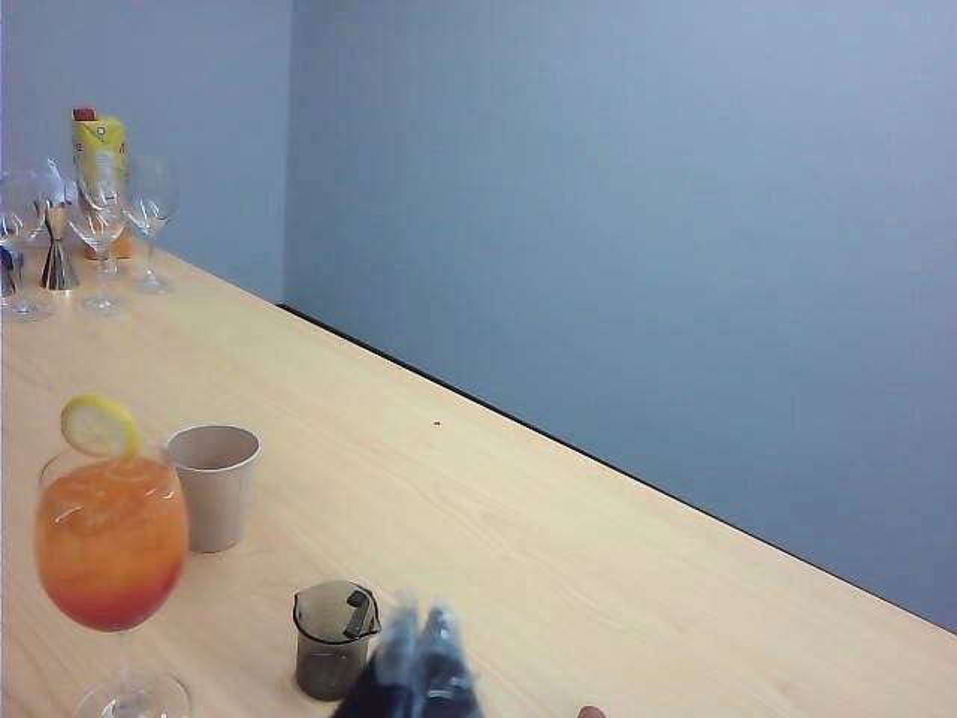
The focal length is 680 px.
### How far ahead of the fingertips, along the gripper's axis, is the lemon slice at pixel (97, 425) in cm? Reply in plain English.
The forward distance from the fingertips along the tool axis to the lemon slice at pixel (97, 425) is 24.0 cm.

### Work out how far left or right the lemon slice at pixel (97, 425) is from the claw. Give it in cm. Reply in plain English.
The side offset from the fingertips to the lemon slice at pixel (97, 425) works out to 21.4 cm to the left.

